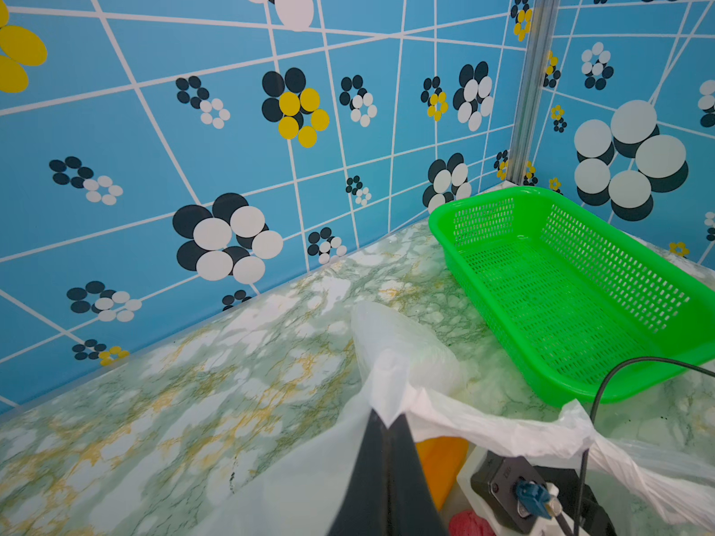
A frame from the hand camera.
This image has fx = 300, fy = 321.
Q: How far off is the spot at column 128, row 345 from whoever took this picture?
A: about 54.7 cm
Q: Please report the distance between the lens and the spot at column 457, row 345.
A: about 44.4 cm
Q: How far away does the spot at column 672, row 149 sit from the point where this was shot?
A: about 49.5 cm
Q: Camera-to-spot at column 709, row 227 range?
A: about 49.2 cm
